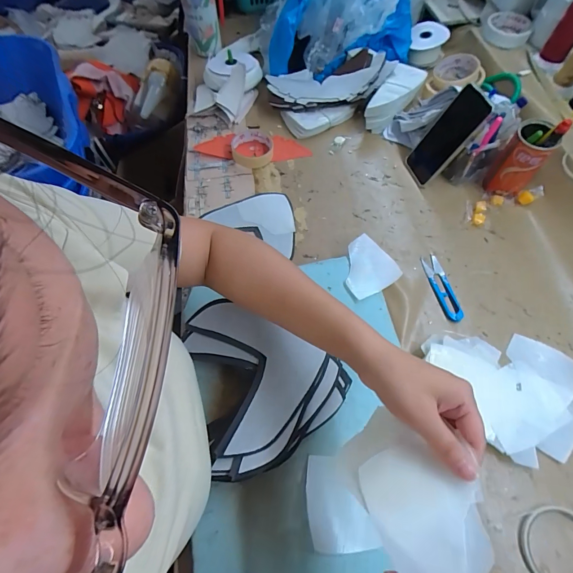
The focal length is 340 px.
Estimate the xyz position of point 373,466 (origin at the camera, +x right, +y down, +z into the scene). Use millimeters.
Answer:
(74, 154, 288)

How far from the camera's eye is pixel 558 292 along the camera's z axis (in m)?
0.52

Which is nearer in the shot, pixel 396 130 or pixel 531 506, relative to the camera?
pixel 531 506

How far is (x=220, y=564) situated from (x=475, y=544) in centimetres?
26.5

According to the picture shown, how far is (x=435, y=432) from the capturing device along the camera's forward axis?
267 mm

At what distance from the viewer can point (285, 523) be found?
0.38 meters

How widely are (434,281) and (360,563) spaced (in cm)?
38.7

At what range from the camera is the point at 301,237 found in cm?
59.3

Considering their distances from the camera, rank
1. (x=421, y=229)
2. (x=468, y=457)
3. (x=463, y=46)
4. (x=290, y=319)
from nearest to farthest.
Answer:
1. (x=468, y=457)
2. (x=290, y=319)
3. (x=421, y=229)
4. (x=463, y=46)

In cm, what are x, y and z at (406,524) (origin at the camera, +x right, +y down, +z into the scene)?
(9.2, 18.1, 25.7)

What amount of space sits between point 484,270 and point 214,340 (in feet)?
1.44

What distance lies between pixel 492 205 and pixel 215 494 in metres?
0.62

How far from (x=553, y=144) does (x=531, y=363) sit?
0.33 metres

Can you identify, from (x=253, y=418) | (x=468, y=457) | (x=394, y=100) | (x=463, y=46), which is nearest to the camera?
(x=468, y=457)

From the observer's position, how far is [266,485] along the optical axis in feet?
1.31

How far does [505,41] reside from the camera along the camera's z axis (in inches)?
26.89

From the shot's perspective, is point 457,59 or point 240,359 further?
point 457,59

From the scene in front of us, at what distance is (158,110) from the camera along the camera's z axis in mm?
1049

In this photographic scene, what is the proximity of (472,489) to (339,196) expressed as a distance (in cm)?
50.4

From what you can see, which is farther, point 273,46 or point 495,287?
point 273,46

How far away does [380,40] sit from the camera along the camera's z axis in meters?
0.73

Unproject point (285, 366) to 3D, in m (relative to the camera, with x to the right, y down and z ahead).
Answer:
(-0.001, 0.097, 0.410)

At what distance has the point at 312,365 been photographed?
0.40 metres
